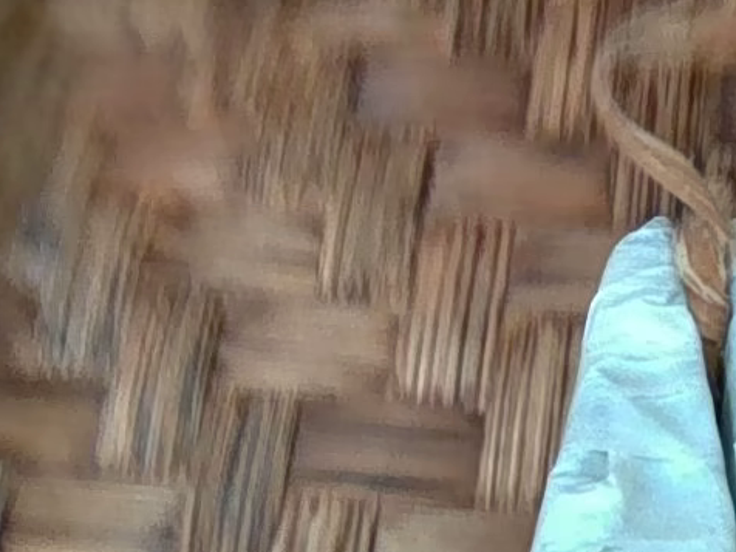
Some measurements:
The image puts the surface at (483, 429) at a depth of 0.145 metres.
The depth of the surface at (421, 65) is 0.160 metres.
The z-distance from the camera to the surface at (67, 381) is 0.163 metres.
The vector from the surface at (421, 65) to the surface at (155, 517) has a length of 0.078 metres.
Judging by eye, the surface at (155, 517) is 0.155 metres from the camera.
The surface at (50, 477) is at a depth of 0.161 metres.
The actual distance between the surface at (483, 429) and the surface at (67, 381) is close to 0.063 metres.
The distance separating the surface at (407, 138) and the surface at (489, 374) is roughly 0.039 metres.
